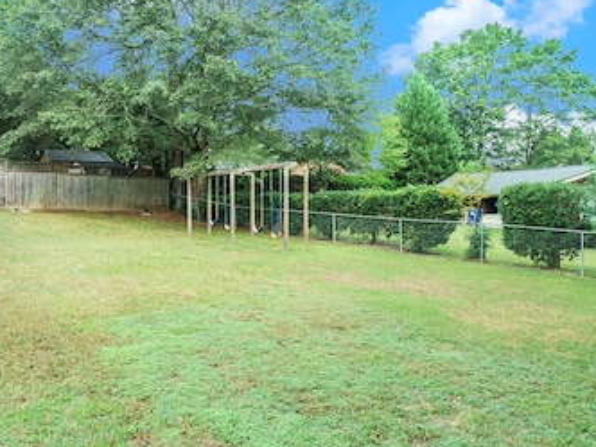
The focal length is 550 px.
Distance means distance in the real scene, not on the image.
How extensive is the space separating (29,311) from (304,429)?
4.62 metres

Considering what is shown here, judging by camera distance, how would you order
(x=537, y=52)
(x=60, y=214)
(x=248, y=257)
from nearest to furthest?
(x=248, y=257) < (x=60, y=214) < (x=537, y=52)

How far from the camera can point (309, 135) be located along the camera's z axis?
67.1 feet

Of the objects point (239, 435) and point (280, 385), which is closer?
point (239, 435)

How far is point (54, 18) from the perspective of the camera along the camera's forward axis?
18568 millimetres

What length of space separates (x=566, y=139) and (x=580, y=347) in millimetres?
37388

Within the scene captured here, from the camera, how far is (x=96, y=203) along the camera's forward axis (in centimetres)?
2394

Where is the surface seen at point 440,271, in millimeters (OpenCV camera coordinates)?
(2977, 971, 11544)

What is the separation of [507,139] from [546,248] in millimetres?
29969

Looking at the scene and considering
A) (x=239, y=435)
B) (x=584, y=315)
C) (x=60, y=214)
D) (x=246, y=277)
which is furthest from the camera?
(x=60, y=214)

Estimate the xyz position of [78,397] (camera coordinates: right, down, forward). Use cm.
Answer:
(-165, 129, 425)

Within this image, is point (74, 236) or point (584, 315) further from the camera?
point (74, 236)

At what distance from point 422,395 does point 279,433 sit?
4.39 ft

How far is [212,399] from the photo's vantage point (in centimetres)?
425

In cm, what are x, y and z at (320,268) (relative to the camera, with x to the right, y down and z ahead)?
(47, 90, 1153)

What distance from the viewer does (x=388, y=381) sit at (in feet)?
15.6

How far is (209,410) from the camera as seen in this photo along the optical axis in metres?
4.05

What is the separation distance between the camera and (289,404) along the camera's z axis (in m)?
4.18

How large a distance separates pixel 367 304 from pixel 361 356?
2546mm

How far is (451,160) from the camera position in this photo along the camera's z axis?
31677 millimetres

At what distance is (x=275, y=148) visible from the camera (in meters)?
20.5

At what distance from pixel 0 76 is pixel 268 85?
10432mm

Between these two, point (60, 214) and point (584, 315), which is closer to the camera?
point (584, 315)
